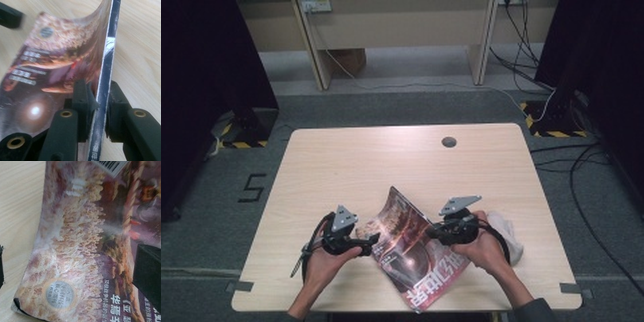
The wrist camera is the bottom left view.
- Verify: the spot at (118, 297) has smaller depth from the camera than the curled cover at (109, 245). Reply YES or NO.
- YES.
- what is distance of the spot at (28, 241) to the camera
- Somewhere near 17.9 cm.
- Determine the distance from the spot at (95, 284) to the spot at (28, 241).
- About 8.2 cm, straight-line.
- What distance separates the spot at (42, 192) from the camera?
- 22.7 cm or so.
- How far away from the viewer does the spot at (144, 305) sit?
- Roughly 15.2 cm from the viewpoint.
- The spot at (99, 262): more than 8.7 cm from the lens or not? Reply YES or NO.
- YES.
